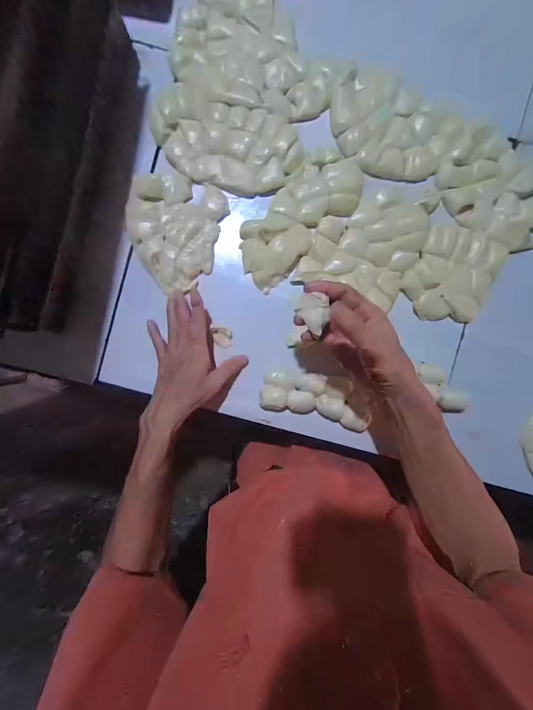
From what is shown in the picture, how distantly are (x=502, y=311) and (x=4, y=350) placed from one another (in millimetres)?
756

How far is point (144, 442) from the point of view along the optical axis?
1.093ft

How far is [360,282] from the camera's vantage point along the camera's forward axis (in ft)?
1.315

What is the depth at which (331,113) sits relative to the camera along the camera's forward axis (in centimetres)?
40.4

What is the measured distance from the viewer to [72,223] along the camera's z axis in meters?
0.354

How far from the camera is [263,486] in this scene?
0.399 metres

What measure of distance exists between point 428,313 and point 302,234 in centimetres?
21.2

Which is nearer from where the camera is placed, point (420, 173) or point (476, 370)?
point (420, 173)

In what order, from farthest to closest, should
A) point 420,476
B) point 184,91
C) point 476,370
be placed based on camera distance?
1. point 476,370
2. point 184,91
3. point 420,476

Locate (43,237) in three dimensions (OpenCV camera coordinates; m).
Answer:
(-0.261, -0.137, 0.330)

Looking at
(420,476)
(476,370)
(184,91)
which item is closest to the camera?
(420,476)

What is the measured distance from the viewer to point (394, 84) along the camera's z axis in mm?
401

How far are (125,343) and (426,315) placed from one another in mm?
437

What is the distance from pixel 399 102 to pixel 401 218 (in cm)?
16.3

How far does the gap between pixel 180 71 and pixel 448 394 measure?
73.6cm

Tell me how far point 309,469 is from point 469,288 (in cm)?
34.7

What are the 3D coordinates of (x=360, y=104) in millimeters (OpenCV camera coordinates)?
(133, -356, 399)

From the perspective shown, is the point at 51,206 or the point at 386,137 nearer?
the point at 51,206

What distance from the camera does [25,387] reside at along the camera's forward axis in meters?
0.343

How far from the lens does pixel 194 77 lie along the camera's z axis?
0.392m

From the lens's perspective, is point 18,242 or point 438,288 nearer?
point 18,242

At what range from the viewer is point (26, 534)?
331 mm

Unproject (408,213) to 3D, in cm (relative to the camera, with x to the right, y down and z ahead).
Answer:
(20.1, -20.1, 40.0)
